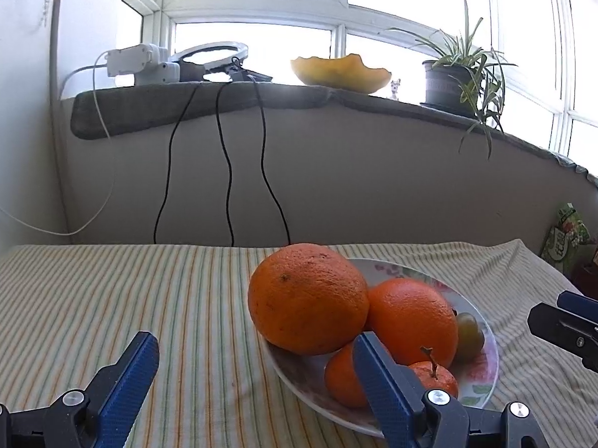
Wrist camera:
In pixel coordinates with the origin at the top-left and y increasing downward, which has the smaller y value: the potted plant or the biggest orange at (307, 297)?
=> the potted plant
Swiping on a touchscreen showing this image from the potted plant straight over to the biggest orange at (307, 297), would the swipe go left or right?
=> left
Which direction should a lid resting on the biggest orange at (307, 297) be shifted in the image to cover the potted plant instead, left or right?
=> right
